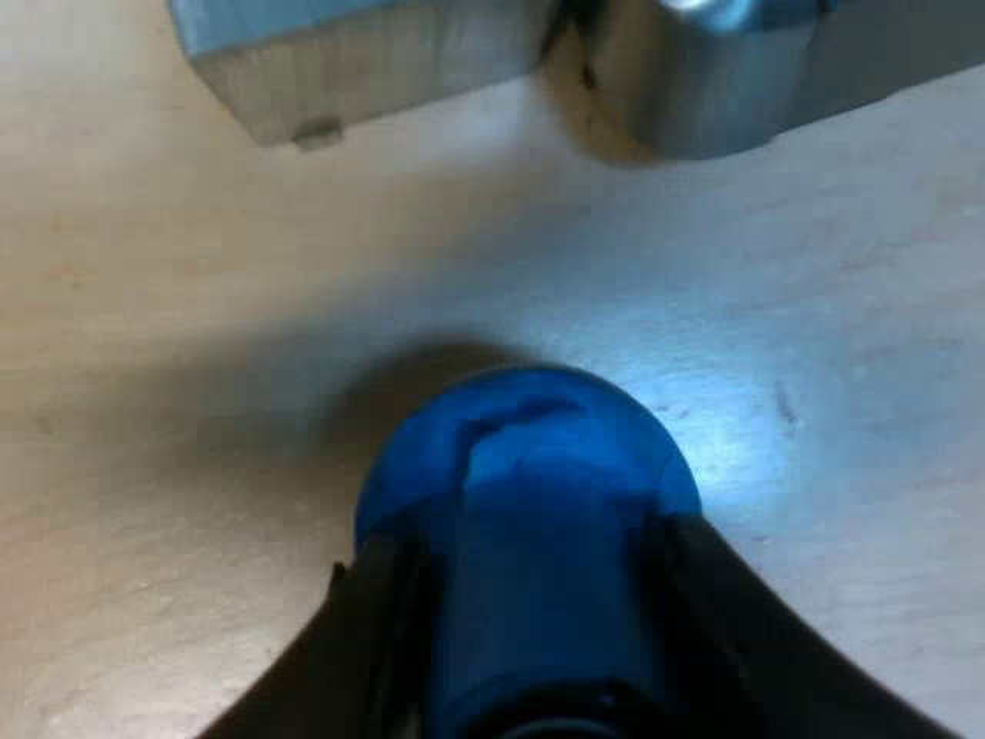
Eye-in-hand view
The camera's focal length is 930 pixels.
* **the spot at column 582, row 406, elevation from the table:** 4.8 centimetres
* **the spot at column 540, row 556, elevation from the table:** 7.5 centimetres
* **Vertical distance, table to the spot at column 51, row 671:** 0.0 centimetres
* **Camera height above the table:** 17.1 centimetres
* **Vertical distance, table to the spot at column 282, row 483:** 0.0 centimetres
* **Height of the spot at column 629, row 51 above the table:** 3.4 centimetres
